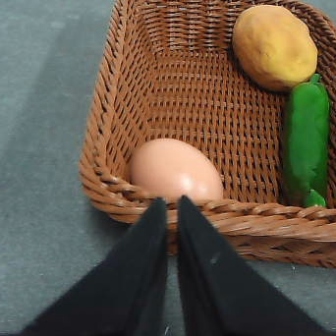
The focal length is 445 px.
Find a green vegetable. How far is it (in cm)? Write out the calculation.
Pixel: (306, 137)
Opposite edges: (282, 139), (328, 140)
Size in pixels = √((328 − 282)² + (140 − 139)²) = 46 px
Actual size ≈ 3.0 cm
Depth = focal length × actual size / size in pixels = 445 × 3.0 / 46 = 29.0 cm
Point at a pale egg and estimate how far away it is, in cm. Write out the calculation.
Pixel: (177, 171)
Opposite edges: (131, 168), (217, 171)
Size in pixels = √((217 − 131)² + (171 − 168)²) = 86 px
Actual size ≈ 4.8 cm
Depth = focal length × actual size / size in pixels = 445 × 4.8 / 86 = 24.8 cm
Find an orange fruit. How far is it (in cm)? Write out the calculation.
Pixel: (274, 47)
Opposite edges: (239, 64), (308, 29)
Size in pixels = √((308 − 239)² + (64 − 29)²) = 77 px
Actual size ≈ 6.4 cm
Depth = focal length × actual size / size in pixels = 445 × 6.4 / 77 = 37.0 cm
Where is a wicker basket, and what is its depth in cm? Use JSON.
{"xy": [135, 53], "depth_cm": 35.1}
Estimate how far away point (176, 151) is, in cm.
24.7
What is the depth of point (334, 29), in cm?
39.0
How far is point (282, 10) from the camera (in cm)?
38.8
